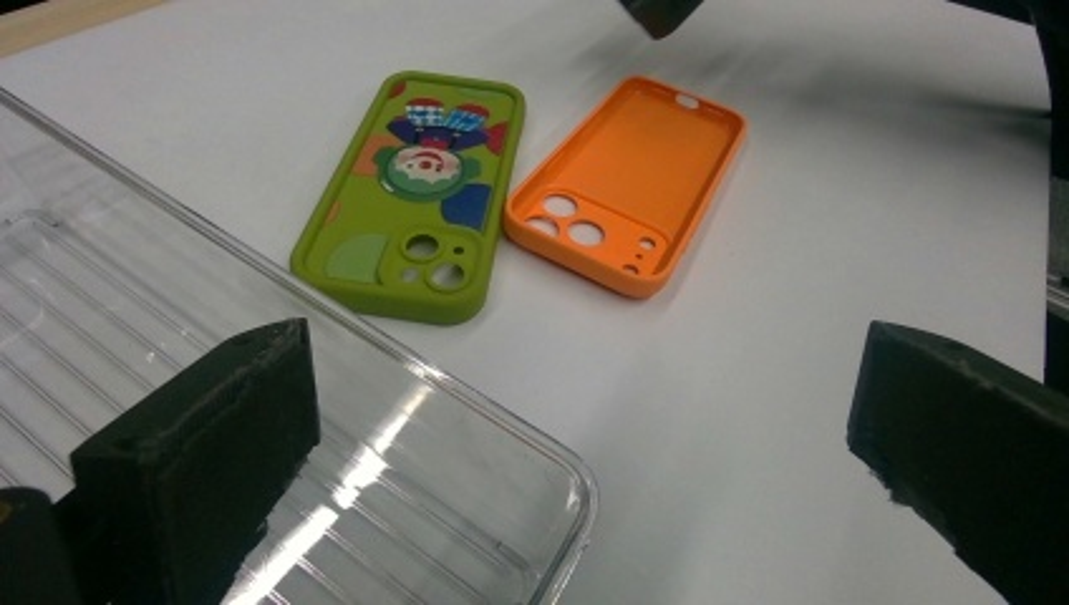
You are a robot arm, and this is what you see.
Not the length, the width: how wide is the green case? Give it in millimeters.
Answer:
Side to side, the width of the green case is about 76 millimetres.
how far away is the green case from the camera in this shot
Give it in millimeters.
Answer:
The green case is at a depth of 234 millimetres.
